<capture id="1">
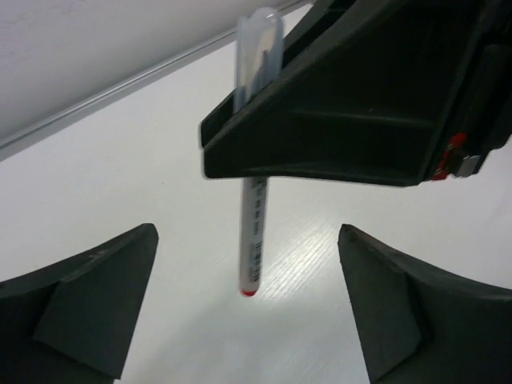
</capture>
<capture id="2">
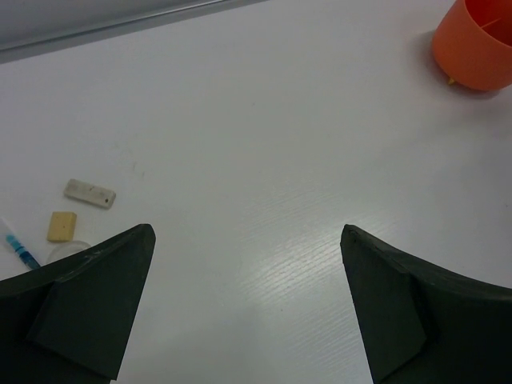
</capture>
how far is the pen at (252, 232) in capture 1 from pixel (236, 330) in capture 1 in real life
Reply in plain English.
The straight-line distance between pixel (236, 330) in capture 1 and the pen at (252, 232) in capture 1 is 10.9 in.
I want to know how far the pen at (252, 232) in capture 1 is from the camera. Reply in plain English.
The camera is separated from the pen at (252, 232) in capture 1 by 5.7 in.
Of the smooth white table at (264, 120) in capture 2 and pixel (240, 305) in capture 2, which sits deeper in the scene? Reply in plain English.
Measured from the camera, the farther of the smooth white table at (264, 120) in capture 2 and pixel (240, 305) in capture 2 is the smooth white table at (264, 120) in capture 2.
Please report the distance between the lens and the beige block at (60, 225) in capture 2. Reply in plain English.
The beige block at (60, 225) in capture 2 sits 13.2 in from the camera.
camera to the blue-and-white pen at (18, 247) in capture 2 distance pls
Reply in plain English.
The blue-and-white pen at (18, 247) in capture 2 is at a depth of 13.0 in.
